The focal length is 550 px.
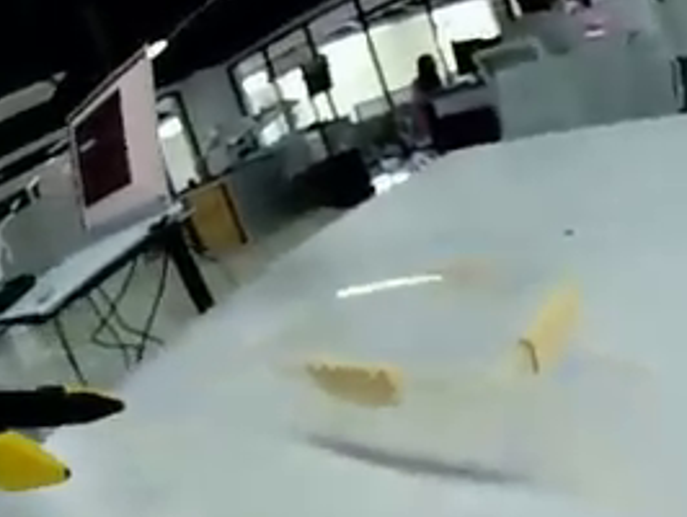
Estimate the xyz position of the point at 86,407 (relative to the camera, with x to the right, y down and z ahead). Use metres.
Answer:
(-0.194, 0.100, 0.363)

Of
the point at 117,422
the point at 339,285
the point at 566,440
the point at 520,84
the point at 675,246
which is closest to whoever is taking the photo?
the point at 566,440

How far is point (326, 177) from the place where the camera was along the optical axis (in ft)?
16.95

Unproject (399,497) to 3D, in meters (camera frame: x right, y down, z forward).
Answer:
(0.026, 0.125, 0.268)

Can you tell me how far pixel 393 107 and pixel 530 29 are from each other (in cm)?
291.1

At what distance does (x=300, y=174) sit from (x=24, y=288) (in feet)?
14.68

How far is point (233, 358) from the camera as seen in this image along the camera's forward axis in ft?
1.84

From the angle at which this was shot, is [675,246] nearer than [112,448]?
Yes

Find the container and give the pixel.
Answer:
[445, 370]

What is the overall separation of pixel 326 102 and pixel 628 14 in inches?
125.42

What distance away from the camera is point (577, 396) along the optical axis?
0.928 ft

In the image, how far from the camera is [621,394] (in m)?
0.27

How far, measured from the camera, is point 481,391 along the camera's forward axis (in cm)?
23.1

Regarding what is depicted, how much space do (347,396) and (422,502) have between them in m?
0.07

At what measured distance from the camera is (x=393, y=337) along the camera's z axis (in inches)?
17.82

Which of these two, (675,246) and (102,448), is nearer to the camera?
(675,246)

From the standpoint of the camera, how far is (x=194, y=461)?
39.1 cm

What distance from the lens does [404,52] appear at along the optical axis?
17.659 feet
